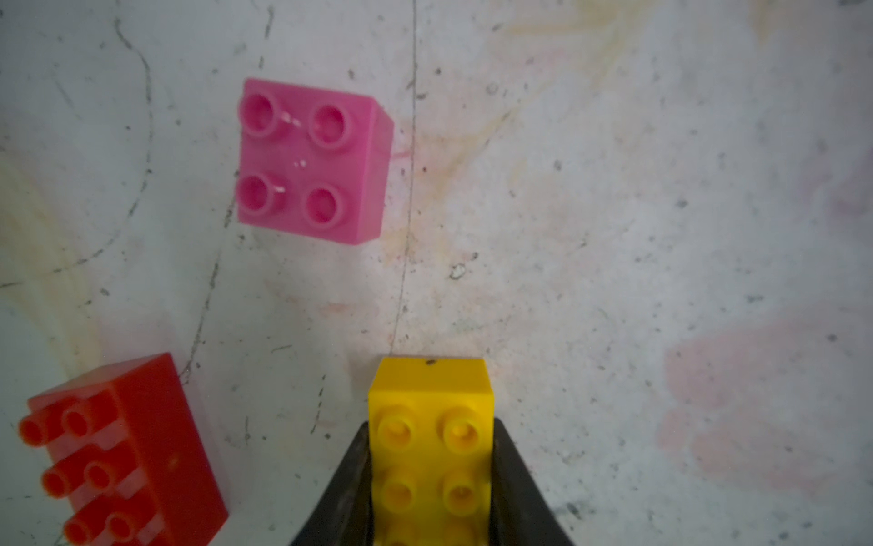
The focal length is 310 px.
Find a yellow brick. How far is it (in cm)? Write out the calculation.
Location: (432, 396)
Endpoints: (371, 451), (491, 451)
Size in the image = 491 - 371 = 120 px
Physical size ≈ 3.0 cm
Distance = focal length · physical size / size in the image = 310 · 3.0 / 120 = 7.8 cm
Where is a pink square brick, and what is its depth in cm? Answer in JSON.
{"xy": [316, 135], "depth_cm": 6.6}
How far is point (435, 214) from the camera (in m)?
0.089
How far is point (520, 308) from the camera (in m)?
0.091
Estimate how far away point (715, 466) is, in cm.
9.2
